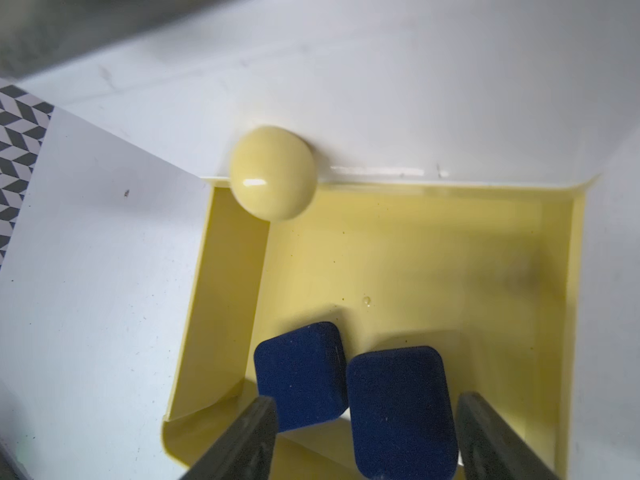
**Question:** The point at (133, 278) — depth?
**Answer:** 31.6 centimeters

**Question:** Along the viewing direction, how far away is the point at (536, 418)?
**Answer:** 11.3 centimeters

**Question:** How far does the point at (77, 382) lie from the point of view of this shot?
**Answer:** 32.8 centimeters

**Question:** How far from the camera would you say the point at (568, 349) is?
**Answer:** 8.4 centimeters

